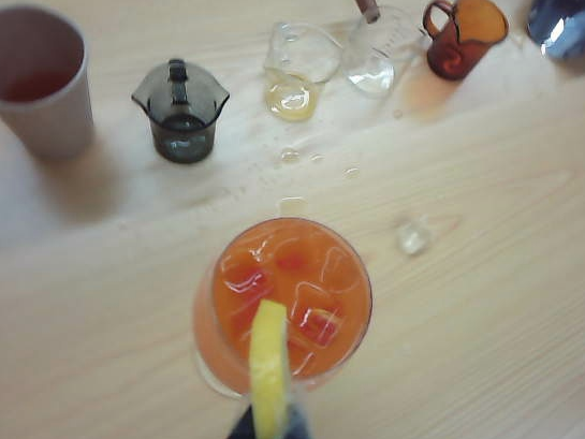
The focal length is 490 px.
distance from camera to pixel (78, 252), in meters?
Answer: 0.373 meters
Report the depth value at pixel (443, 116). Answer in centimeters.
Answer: 48.7 centimeters
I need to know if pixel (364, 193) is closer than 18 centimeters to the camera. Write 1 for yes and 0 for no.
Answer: 0
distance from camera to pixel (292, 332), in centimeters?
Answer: 19.3 centimeters
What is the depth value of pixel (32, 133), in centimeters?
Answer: 34.4 centimeters
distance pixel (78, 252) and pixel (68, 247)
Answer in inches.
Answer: 0.3 inches
